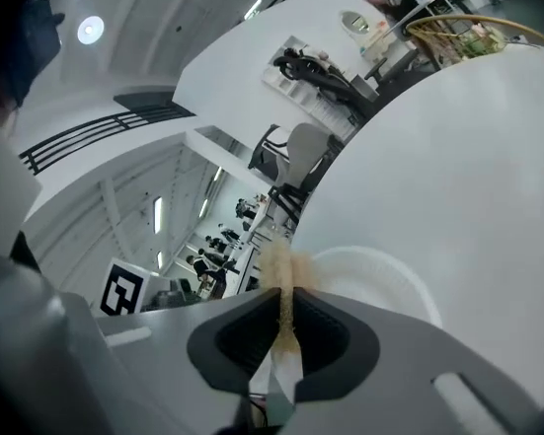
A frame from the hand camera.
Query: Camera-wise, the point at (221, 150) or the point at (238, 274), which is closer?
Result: the point at (238, 274)
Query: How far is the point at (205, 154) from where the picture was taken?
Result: 2.54 meters
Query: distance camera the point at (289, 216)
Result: 1.20 meters
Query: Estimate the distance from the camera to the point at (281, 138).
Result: 1.85 meters
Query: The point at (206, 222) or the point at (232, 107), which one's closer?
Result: the point at (232, 107)
